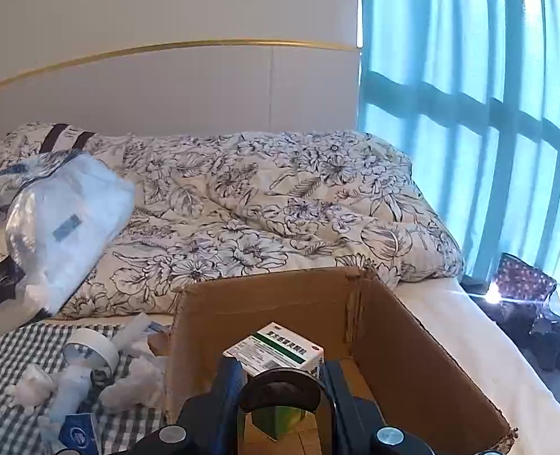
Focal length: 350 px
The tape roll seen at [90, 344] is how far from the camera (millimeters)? 390 mm.
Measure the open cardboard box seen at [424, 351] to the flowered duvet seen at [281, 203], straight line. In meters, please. 0.482 m.
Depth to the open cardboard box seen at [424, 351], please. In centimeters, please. 28.4 cm.
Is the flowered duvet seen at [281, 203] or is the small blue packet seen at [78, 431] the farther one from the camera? The flowered duvet.
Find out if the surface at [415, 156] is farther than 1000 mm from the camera Yes.
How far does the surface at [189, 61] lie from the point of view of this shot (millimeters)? 1157 mm.
